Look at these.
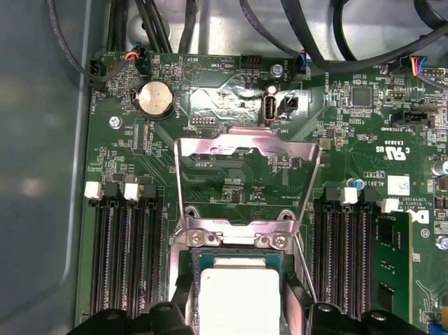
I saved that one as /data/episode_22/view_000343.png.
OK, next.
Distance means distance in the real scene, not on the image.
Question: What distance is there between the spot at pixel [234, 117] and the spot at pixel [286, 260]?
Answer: 0.088 meters.

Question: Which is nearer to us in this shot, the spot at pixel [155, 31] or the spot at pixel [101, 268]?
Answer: The spot at pixel [101, 268].

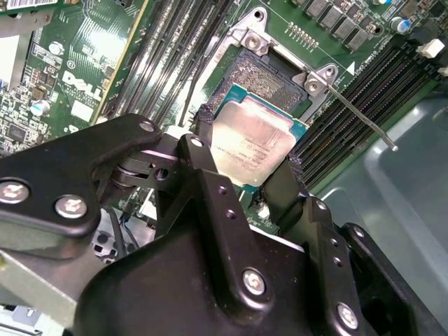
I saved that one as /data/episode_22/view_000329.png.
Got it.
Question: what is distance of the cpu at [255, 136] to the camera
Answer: 0.140 meters.

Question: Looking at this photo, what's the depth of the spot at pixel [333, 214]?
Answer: 0.204 meters.

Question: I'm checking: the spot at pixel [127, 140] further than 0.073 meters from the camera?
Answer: Yes.

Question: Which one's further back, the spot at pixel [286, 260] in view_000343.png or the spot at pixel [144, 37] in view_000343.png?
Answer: The spot at pixel [144, 37] in view_000343.png.

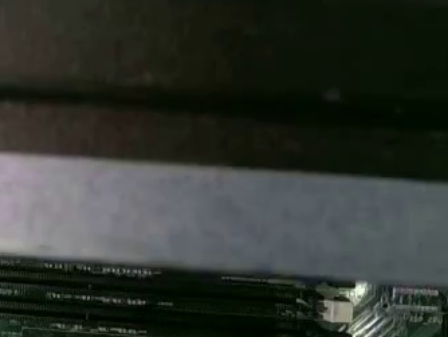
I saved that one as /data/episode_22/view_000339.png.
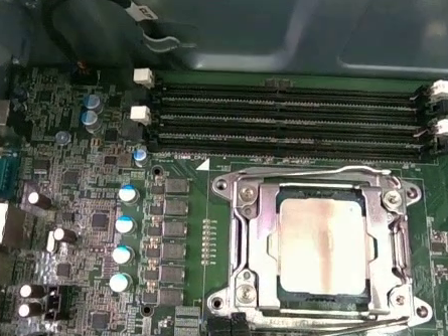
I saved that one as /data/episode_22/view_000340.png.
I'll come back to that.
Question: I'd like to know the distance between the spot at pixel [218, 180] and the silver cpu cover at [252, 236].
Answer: 0.032 meters.

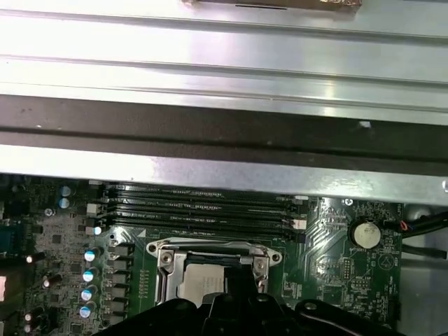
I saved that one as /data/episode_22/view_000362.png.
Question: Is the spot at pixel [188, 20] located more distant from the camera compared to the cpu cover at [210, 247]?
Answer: Yes.

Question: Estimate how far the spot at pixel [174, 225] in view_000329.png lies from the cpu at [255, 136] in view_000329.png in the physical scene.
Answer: 0.067 meters.

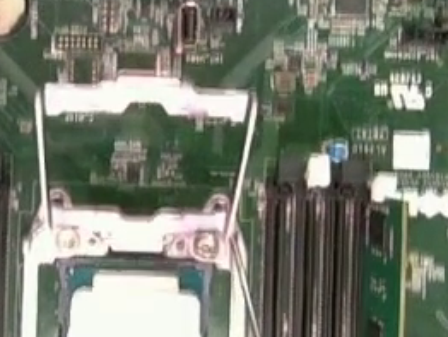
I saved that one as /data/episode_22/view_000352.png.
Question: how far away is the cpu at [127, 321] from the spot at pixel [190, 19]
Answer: 0.101 meters.

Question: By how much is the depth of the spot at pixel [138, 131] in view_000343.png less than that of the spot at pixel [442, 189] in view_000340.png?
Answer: 0.039 meters.

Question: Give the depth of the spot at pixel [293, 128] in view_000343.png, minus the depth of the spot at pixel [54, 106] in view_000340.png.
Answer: -0.040 meters.

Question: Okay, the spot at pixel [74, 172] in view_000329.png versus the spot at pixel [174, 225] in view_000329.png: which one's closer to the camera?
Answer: The spot at pixel [74, 172] in view_000329.png.

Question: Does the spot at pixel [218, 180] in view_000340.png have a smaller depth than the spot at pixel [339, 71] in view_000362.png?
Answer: Yes.

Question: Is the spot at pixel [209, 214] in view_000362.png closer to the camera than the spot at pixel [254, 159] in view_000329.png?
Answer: No.

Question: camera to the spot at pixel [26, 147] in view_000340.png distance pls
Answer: 0.198 meters.

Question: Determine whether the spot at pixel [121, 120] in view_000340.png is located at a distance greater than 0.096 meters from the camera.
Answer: Yes.

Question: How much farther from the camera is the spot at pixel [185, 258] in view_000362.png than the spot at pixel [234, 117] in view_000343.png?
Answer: 0.040 meters.

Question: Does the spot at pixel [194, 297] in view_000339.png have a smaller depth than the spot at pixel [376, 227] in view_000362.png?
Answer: Yes.

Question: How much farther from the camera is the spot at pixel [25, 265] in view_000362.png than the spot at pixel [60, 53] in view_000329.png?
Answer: 0.033 meters.

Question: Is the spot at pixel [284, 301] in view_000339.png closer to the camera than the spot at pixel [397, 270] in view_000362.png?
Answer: Yes.

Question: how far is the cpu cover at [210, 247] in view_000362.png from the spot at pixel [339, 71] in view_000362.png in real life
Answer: 0.186 meters.

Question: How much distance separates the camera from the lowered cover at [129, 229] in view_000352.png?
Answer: 0.226 meters.

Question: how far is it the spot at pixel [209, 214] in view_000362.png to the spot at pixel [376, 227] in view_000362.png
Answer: 0.125 meters.

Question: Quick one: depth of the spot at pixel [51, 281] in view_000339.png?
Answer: 0.173 meters.

